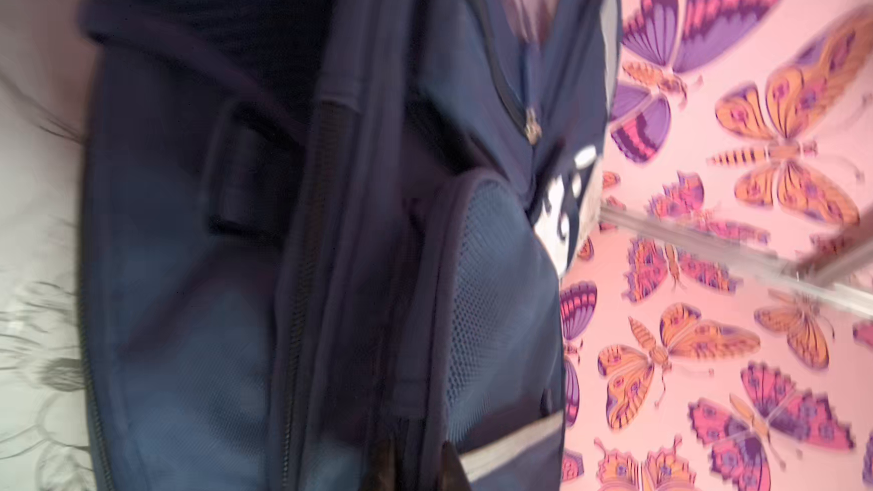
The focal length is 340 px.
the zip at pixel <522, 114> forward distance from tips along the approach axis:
13.5 centimeters
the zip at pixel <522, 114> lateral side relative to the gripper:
Right
